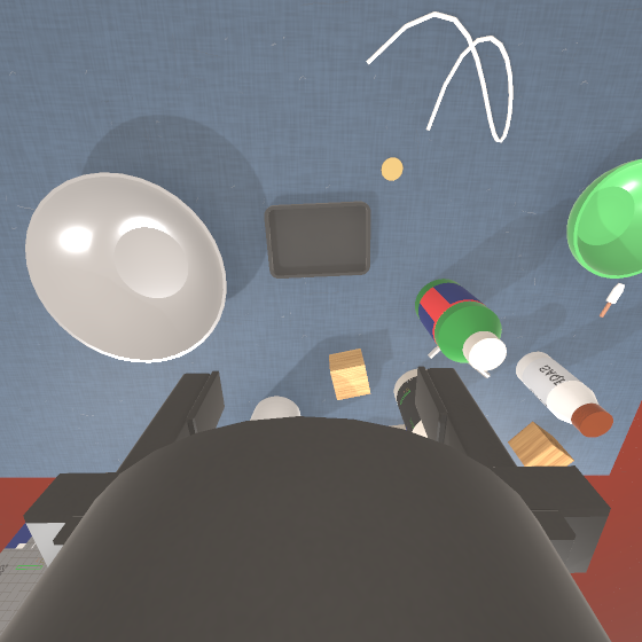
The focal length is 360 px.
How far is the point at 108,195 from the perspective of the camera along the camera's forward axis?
32.3 centimetres

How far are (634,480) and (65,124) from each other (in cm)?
244.7

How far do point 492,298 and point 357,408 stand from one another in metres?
0.205

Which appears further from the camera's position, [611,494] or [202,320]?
[611,494]

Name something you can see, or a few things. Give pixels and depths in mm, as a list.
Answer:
- bowl (125, 267): 373 mm
- bottle (461, 325): 305 mm
- tray (318, 240): 366 mm
- block (349, 374): 388 mm
- coin (391, 169): 341 mm

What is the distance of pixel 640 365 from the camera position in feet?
1.421

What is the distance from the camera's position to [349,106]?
32.2 cm

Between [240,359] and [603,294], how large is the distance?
0.414 m

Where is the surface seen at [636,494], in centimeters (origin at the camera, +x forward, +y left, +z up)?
(178.1, -156.4, -86.0)

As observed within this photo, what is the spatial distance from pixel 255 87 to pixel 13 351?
0.393m

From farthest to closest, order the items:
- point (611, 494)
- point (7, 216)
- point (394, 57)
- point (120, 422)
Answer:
point (611, 494) > point (120, 422) > point (7, 216) > point (394, 57)

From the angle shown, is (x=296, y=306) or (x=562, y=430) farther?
(x=562, y=430)

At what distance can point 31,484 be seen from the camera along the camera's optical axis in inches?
66.70

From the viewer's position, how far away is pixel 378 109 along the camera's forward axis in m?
0.324

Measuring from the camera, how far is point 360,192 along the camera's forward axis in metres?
0.351

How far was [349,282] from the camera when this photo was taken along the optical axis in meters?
0.387

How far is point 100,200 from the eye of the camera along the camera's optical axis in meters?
0.326

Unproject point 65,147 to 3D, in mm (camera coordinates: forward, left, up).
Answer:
(332, 235, 160)
